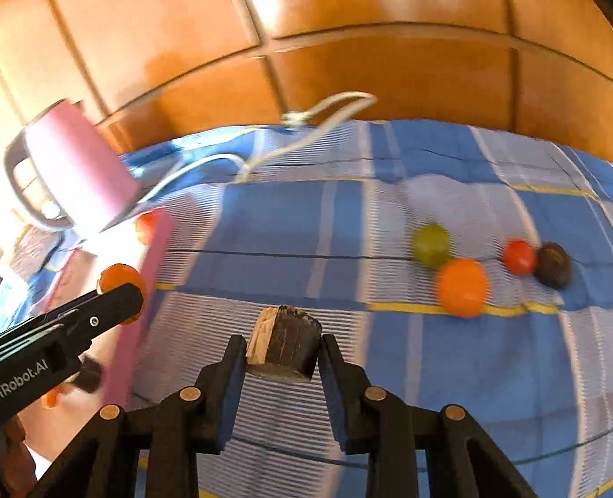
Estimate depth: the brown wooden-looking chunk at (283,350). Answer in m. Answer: 0.098 m
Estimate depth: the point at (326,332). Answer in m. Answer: 0.180 m
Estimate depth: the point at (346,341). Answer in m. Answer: 0.173 m
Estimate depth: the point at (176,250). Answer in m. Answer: 0.275 m
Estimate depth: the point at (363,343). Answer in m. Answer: 0.169 m
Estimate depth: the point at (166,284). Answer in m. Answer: 0.241 m
